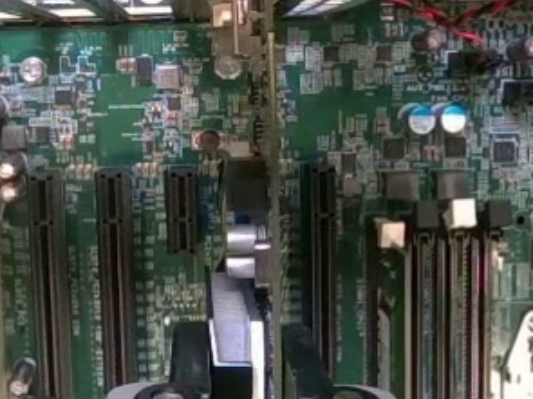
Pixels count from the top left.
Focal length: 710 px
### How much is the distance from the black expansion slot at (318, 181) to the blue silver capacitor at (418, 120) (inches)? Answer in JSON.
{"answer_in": 1.3}

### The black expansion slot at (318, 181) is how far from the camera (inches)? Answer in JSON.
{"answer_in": 8.3}

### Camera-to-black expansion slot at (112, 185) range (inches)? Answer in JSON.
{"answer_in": 8.3}

